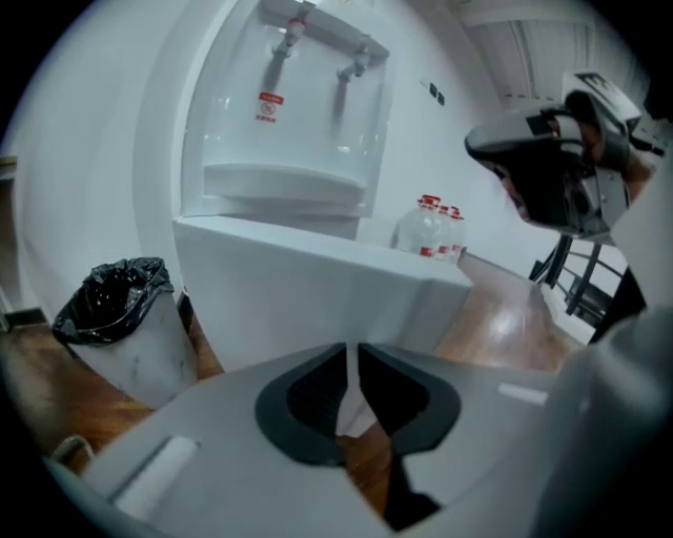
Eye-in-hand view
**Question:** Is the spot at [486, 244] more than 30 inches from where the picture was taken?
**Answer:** Yes.

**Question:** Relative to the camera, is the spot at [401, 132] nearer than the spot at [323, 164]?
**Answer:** No.

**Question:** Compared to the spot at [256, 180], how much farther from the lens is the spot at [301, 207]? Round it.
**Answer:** 2 inches.

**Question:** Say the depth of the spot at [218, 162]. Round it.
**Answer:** 5 inches.

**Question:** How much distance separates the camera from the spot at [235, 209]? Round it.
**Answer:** 6 inches.

